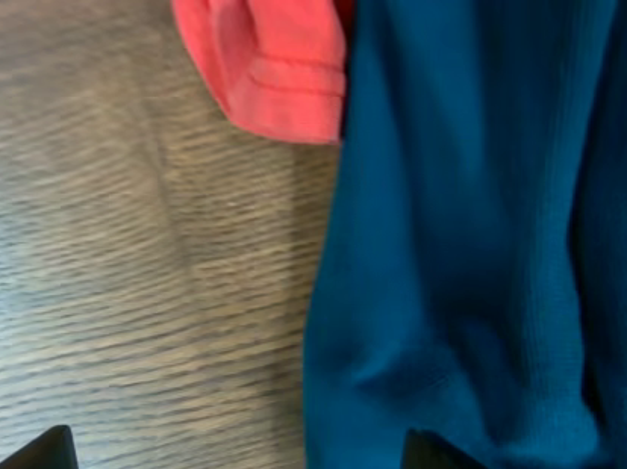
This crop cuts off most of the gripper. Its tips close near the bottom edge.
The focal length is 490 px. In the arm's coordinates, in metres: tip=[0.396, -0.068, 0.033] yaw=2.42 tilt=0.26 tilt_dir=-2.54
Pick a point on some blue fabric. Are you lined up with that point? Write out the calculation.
Blue fabric: at (529, 274)
Where the gripper would land: (239, 368)
Gap right in the picture ≈ 0.065 m
Gap up in the picture ≈ 0.031 m
Picture right, in the arm's axes = (cos(yaw), sin(yaw)) = (cos(2.42), sin(2.42)) = (-0.751, 0.661)
Picture up, in the arm's axes = (-sin(yaw), cos(yaw)) = (-0.661, -0.751)
Move = gap right × picture right + gap up × picture up = 0.065 × (-0.751, 0.661) + 0.031 × (-0.661, -0.751) = (-0.069, 0.020) m
Goal = tip + move = (0.396, -0.068) + (-0.069, 0.020) = (0.327, -0.048) m
Distance to move = √((-0.069)² + 0.020²) = 0.072 m
Lined up (within 0.02 m)? 0.072 ≥ 0.02, so no
